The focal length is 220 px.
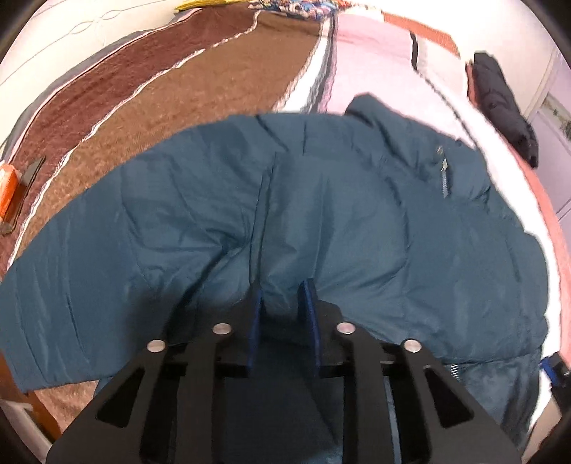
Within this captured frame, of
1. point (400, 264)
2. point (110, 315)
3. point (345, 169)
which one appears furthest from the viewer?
point (345, 169)

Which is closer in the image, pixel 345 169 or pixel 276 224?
pixel 276 224

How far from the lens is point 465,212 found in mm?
192

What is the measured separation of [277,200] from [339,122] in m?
0.139

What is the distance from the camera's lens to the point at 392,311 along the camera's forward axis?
0.118m

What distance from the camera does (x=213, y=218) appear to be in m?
0.141

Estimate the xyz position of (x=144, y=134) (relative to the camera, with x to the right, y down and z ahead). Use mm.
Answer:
(-175, -127, 218)

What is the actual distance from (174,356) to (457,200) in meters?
0.292

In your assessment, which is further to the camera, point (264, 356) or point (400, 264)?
point (400, 264)

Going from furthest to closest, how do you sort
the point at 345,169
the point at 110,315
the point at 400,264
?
the point at 345,169
the point at 400,264
the point at 110,315

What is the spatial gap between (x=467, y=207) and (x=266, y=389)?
0.908 ft

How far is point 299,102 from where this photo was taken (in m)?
0.275

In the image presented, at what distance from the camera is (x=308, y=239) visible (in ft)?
0.433

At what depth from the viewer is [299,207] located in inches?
5.55

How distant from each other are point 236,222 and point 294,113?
145mm

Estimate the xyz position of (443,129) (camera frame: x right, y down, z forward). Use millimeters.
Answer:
(310, -206, 312)

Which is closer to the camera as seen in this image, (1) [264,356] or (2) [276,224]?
(1) [264,356]

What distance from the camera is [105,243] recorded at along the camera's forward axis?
0.122 meters

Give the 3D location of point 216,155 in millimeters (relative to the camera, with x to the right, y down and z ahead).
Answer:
(-56, -67, 171)

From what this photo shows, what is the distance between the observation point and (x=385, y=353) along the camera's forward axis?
0.209ft

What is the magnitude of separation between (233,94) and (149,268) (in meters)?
0.276

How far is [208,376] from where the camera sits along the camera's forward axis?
53 mm

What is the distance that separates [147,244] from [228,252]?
0.054 meters
